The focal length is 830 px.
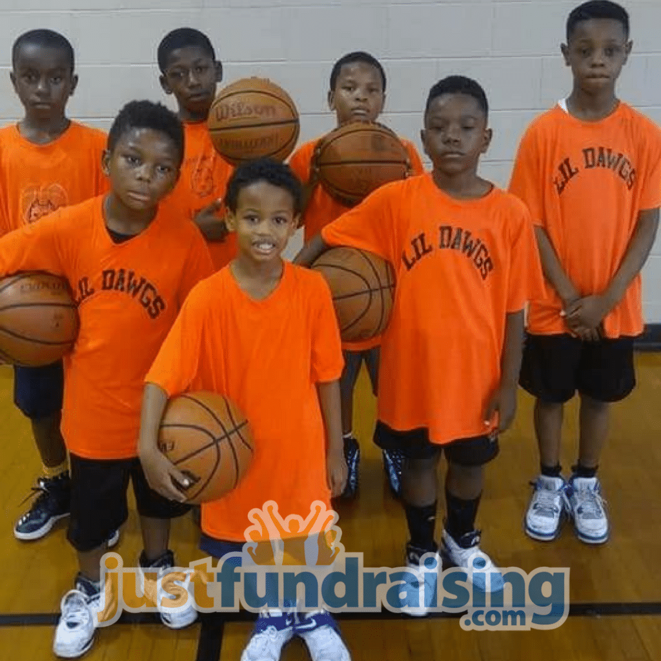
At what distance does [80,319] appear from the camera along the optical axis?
2.07 m

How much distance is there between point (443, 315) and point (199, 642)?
1099 mm

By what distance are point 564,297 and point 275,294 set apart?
101cm

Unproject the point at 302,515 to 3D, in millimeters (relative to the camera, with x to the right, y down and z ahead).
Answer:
(-68, 450, 2027)

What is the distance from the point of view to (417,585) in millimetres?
2373

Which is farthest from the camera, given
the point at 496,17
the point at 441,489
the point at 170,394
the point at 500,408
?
the point at 496,17

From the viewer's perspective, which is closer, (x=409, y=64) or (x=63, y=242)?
(x=63, y=242)

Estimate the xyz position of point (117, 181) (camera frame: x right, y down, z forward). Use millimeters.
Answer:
(-506, -356, 1981)

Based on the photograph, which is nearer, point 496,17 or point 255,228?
point 255,228

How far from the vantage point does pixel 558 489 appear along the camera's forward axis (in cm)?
279

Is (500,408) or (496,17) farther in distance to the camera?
(496,17)

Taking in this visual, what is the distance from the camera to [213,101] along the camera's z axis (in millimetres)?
2488

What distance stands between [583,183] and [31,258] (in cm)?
156

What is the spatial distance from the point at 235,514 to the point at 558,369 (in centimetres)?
117

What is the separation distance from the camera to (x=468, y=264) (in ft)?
6.85

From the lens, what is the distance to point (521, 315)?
2.18m

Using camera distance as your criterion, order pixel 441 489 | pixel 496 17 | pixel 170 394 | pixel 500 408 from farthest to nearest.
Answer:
pixel 496 17
pixel 441 489
pixel 500 408
pixel 170 394

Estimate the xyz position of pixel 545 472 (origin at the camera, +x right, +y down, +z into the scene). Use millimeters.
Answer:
(722, 475, 2791)

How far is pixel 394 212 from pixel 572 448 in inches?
62.6

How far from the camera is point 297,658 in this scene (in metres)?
2.19

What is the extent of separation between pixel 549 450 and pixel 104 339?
1517 mm

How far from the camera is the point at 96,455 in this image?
2119 millimetres

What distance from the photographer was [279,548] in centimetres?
210
